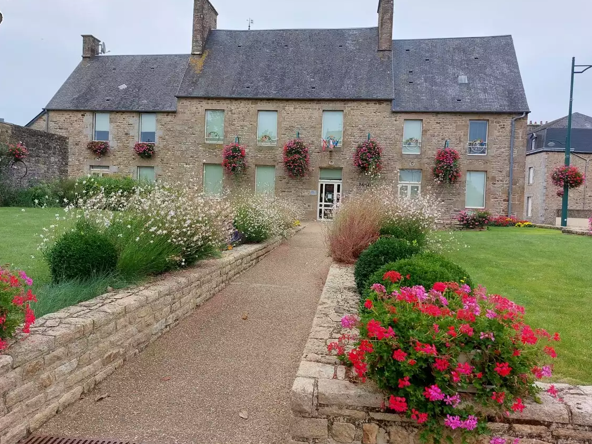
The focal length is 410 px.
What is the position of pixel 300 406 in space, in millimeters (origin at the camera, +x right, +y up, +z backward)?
(21, -976, -2211)

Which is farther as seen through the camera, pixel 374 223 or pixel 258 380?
pixel 374 223

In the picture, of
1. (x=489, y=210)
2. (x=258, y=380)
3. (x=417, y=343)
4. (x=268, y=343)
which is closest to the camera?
(x=417, y=343)

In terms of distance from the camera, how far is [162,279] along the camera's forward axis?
4.58m

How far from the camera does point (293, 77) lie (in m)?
18.4

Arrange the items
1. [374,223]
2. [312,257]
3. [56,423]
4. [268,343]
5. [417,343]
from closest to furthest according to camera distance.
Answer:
[417,343], [56,423], [268,343], [374,223], [312,257]

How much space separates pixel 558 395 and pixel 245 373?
2251 millimetres

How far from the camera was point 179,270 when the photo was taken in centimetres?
515

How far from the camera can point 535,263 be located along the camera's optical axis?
24.2 ft

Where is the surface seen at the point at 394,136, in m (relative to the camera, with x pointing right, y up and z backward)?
(4.14, 3.60, -17.44)

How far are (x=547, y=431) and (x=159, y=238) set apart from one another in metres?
4.04

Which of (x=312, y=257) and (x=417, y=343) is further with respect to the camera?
(x=312, y=257)

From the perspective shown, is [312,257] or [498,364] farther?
[312,257]

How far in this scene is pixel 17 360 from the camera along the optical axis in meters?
2.44

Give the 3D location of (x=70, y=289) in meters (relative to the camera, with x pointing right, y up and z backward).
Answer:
(-2.06, -0.62, -3.72)

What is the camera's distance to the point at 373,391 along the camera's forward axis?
2192 millimetres

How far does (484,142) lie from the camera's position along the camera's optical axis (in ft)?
56.6

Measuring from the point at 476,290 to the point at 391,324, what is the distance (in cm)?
101

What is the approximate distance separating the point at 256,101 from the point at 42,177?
936 cm

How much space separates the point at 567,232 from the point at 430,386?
14.1 metres

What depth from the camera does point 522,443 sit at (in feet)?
6.92

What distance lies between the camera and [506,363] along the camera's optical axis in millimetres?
2078

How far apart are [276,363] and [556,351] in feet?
7.84
